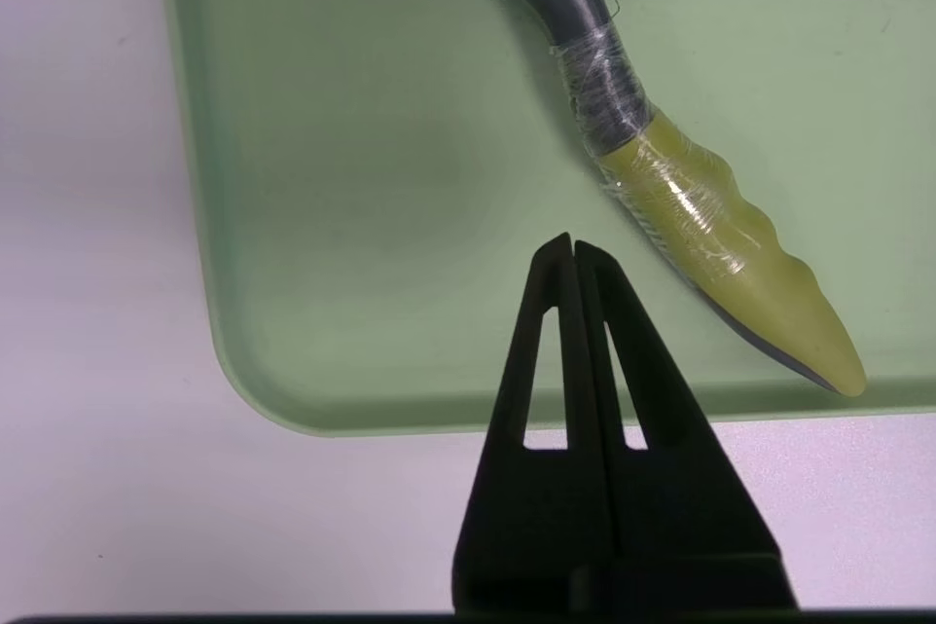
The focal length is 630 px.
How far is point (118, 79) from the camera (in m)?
0.178
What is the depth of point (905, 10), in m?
0.186
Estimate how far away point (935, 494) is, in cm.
23.4
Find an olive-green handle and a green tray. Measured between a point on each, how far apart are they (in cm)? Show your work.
Olive-green handle: at (670, 179), depth ≈ 16.5 cm
Green tray: at (899, 62), depth ≈ 19.0 cm
Offset across the image ≈ 8.7 cm
Depth offset = 19.0 - 16.5 = 2.5 cm
Distance = sqrt(offset across the image^2 + depth offset^2) = sqrt(8.7^2 + 2.5^2) = 9.1 cm
